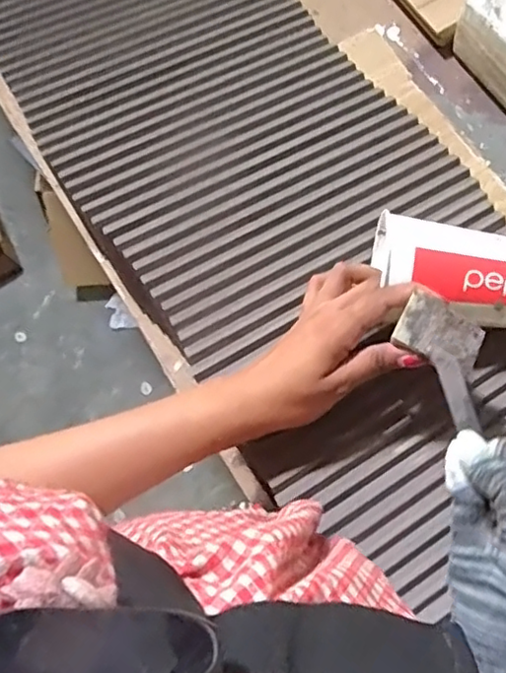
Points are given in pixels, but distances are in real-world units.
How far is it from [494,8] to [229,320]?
42.9cm

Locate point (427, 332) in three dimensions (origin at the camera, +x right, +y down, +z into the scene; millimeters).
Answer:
(116, -3, 392)

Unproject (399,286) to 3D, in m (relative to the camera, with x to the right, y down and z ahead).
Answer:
(0.102, -0.036, 0.408)

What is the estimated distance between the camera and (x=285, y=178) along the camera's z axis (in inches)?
21.25

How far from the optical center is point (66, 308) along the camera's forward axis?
5.419 ft

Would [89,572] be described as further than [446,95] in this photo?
No

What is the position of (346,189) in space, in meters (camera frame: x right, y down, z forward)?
(0.085, -0.134, 0.532)

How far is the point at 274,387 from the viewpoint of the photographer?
1.390 ft

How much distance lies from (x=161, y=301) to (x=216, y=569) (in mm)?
283

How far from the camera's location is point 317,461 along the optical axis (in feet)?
1.538

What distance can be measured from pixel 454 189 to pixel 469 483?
0.283 meters

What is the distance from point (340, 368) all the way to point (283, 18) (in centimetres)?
38.8

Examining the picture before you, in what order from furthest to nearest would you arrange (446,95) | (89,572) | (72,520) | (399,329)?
(446,95)
(399,329)
(72,520)
(89,572)

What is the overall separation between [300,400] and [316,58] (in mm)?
357

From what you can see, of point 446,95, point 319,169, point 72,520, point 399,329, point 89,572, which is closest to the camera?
point 89,572

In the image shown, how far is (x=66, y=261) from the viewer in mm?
1584

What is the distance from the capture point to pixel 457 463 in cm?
35.6

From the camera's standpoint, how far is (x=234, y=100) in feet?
1.879

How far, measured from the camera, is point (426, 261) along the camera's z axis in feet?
1.365

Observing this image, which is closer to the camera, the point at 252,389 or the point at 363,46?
the point at 252,389

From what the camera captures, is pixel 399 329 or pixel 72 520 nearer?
pixel 72 520

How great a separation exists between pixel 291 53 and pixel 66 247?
110.2cm

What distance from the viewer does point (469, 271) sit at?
41.5 cm
